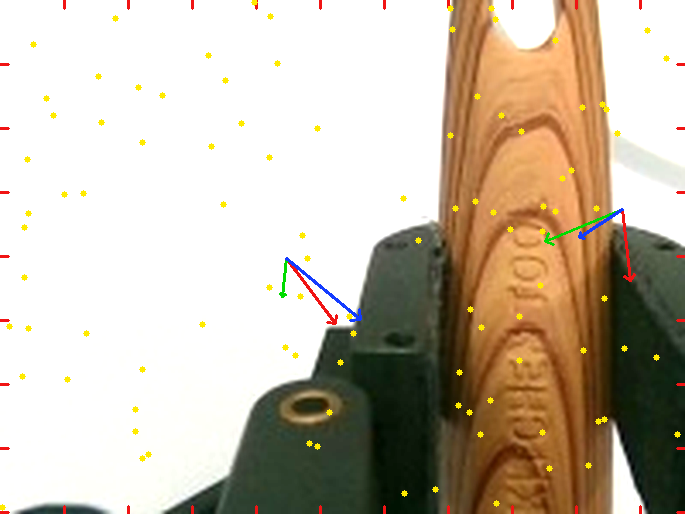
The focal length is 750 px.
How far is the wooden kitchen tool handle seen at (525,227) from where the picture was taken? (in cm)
9.1
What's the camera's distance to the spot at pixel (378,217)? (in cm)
22.2
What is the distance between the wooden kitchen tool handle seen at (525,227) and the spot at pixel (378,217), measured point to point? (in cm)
13.1
